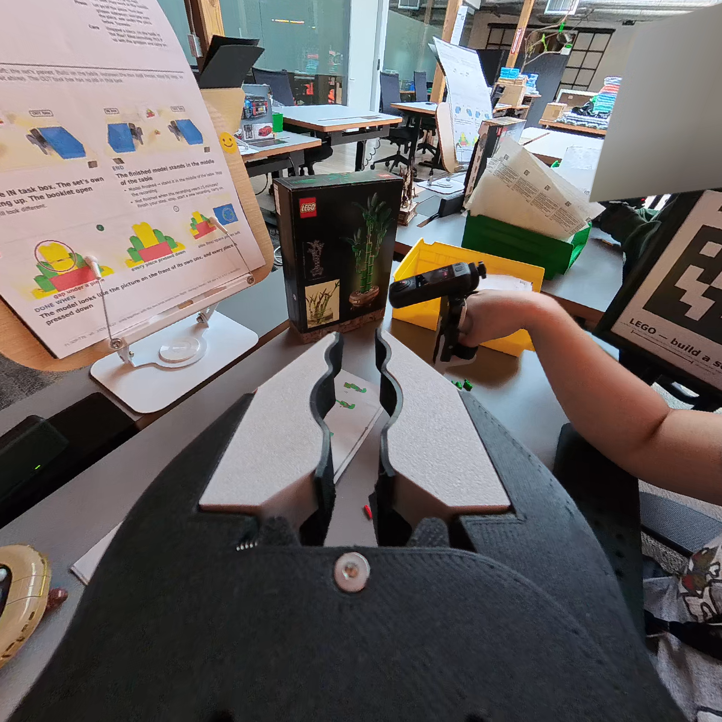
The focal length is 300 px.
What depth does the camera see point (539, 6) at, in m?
4.979 metres
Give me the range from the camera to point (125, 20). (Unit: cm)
31.5 centimetres
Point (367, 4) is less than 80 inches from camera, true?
No
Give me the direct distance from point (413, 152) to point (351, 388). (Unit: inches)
168.9 inches
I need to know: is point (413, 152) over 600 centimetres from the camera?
No
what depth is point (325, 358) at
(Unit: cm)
11.2 centimetres
